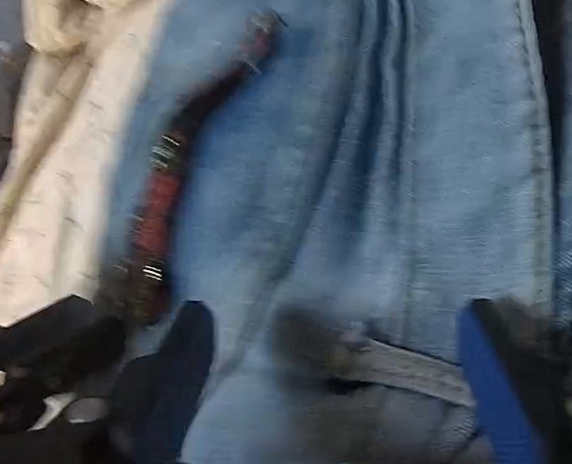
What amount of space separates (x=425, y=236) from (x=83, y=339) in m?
0.125

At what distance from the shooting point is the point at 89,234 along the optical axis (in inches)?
12.47

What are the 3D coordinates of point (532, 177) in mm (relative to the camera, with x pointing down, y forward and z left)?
(-12, 109, -57)

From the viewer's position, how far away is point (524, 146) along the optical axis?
11.1cm

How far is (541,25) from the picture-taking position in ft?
0.405

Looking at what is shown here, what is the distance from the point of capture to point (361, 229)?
136 mm

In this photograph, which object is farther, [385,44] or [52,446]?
[385,44]

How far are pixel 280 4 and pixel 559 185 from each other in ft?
0.376

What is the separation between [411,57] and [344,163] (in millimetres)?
37

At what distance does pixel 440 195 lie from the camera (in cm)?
12.4

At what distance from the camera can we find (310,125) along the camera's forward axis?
0.476 feet

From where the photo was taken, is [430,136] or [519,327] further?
[430,136]

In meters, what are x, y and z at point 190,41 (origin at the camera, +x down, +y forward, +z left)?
(-0.077, 0.197, 0.040)

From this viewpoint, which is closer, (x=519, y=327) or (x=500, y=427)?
(x=500, y=427)

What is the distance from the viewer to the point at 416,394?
0.114m

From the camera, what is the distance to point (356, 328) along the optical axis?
0.125 metres

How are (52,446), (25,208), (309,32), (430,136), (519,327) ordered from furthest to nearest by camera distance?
(25,208) → (309,32) → (430,136) → (519,327) → (52,446)

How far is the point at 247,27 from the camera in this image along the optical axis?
0.172m

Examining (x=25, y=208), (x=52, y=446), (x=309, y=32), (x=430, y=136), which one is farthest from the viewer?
(x=25, y=208)

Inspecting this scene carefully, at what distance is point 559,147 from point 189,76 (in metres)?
0.130

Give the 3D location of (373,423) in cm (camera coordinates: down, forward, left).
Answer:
(4.7, 11.7, -2.0)

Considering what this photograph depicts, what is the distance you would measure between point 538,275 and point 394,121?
6.0 cm
